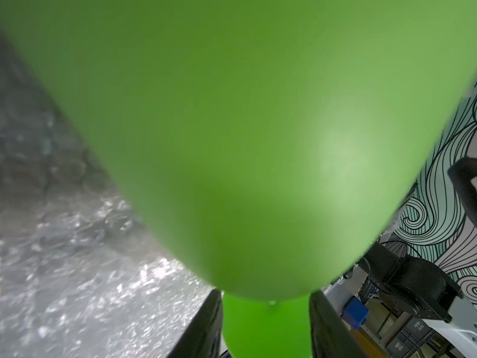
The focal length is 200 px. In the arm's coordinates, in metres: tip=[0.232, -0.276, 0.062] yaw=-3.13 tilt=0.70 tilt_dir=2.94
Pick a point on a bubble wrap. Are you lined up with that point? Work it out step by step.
Bubble wrap: pixel (87, 291)
Where the gripper would land if lowered vertically: (213, 229)
Error right in the picture ~ -0.064 m
Error up in the picture ~ 0.004 m
Picture right, in the arm's axes = (cos(yaw), sin(yaw)) = (cos(-3.13), sin(-3.13)) = (-1.000, -0.012)
Picture up, in the arm's axes = (-sin(yaw), cos(yaw)) = (0.012, -1.000)
Move = error right * picture right + error up * picture up = -0.064 * (-1.000, -0.012) + 0.004 * (0.012, -1.000) = (0.064, -0.003) m
Target = tip + move = (0.232, -0.276) + (0.064, -0.003) = (0.296, -0.279) m
Distance to move = sqrt(0.064**2 + (-0.003)**2) = 0.064 m
Lined up (within 0.02 m)? 0.064 >= 0.02, so no
